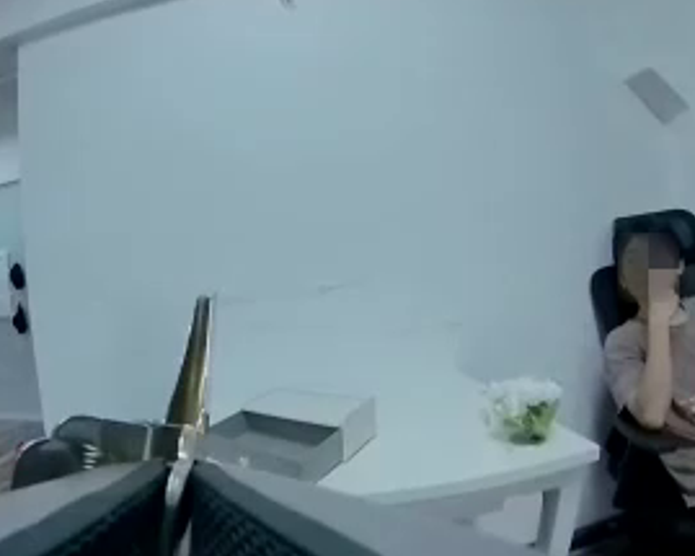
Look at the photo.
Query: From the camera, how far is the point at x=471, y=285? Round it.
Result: The distance between the camera and the point at x=471, y=285 comes out to 4ft.
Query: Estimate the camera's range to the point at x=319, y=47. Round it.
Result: In camera coordinates, the point at x=319, y=47 has a depth of 4ft.
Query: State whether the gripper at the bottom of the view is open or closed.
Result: Closed
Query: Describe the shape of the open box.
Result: The open box is rectangular with straight sides.
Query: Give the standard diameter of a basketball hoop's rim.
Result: About 18 inches (46 cm)
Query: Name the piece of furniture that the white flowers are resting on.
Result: A white table
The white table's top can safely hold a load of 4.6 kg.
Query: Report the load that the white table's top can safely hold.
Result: The white table's top can safely hold 4.6 kg.
